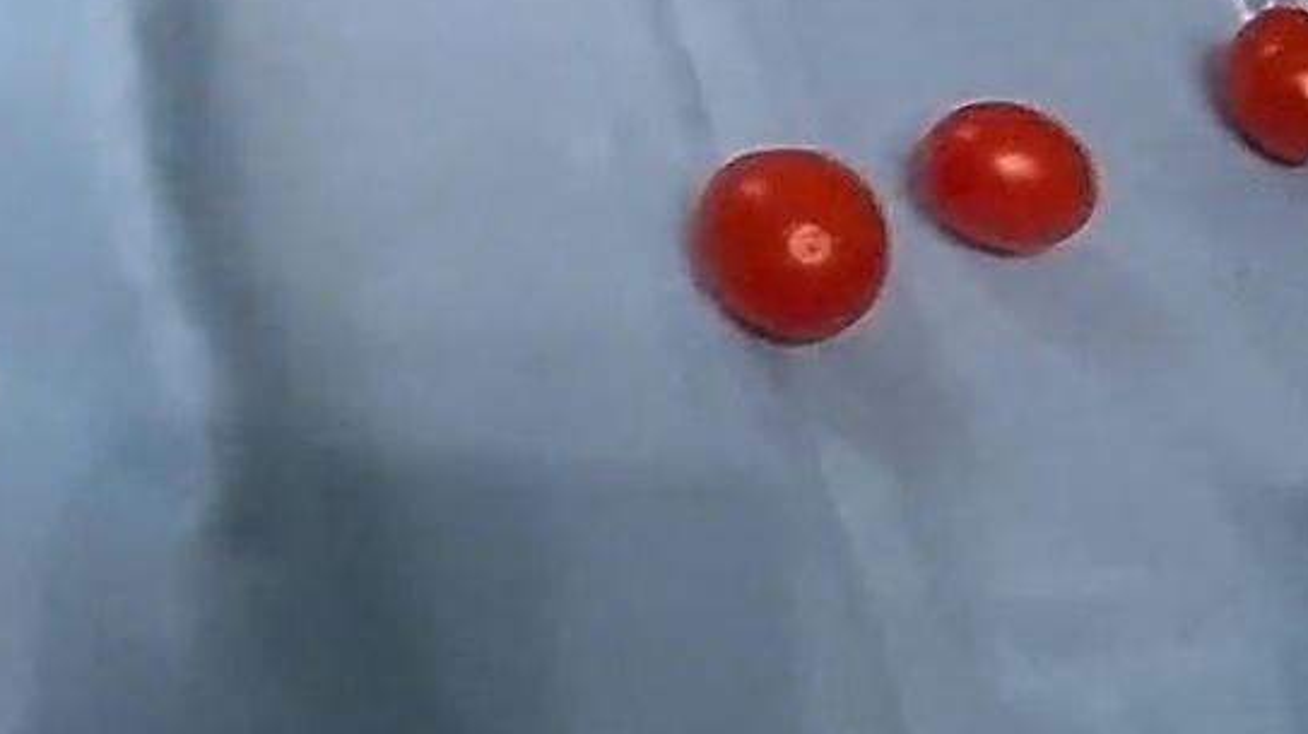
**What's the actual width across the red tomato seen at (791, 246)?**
0.029 metres.

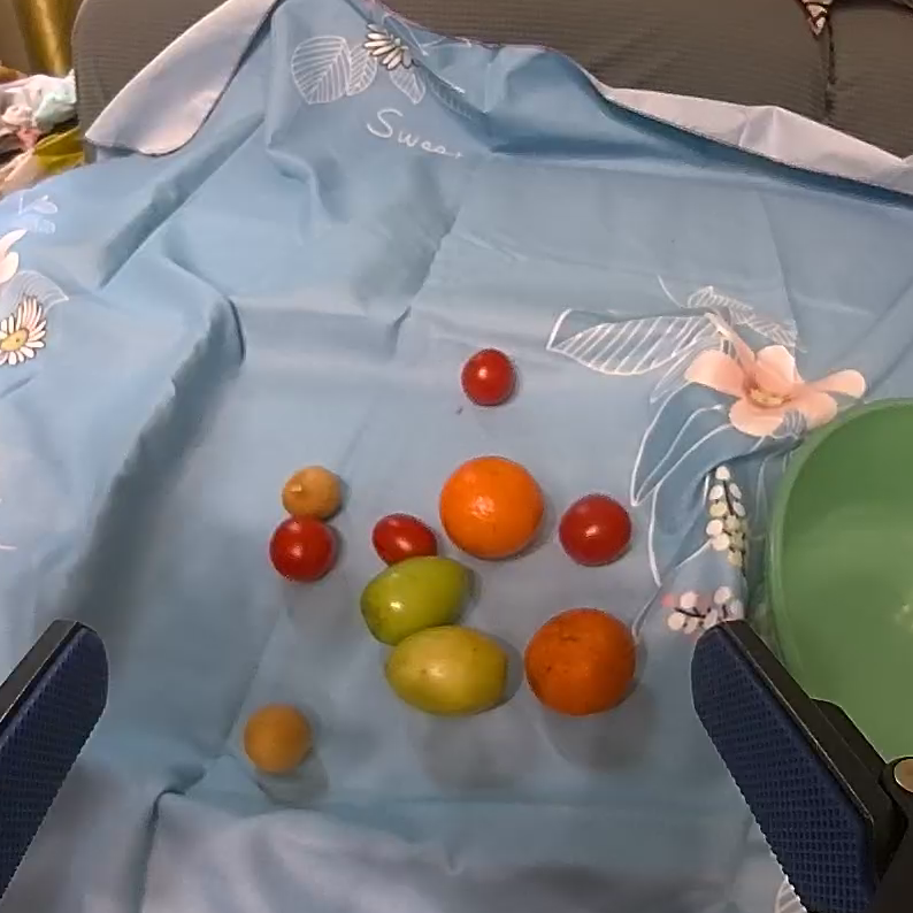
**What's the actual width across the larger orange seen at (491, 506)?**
0.044 metres.

